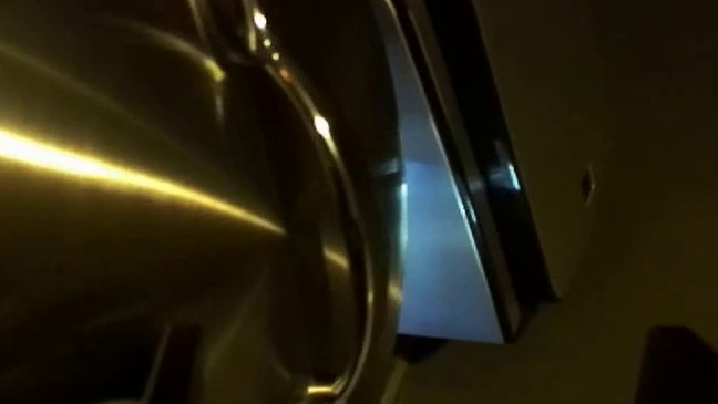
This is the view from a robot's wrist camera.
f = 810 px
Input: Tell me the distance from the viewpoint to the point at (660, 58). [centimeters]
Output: 58.1 cm
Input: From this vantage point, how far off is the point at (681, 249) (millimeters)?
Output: 417 mm
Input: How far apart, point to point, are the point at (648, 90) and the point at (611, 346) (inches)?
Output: 9.1 in
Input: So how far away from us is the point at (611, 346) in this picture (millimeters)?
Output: 374 mm
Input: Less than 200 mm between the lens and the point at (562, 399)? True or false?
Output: false
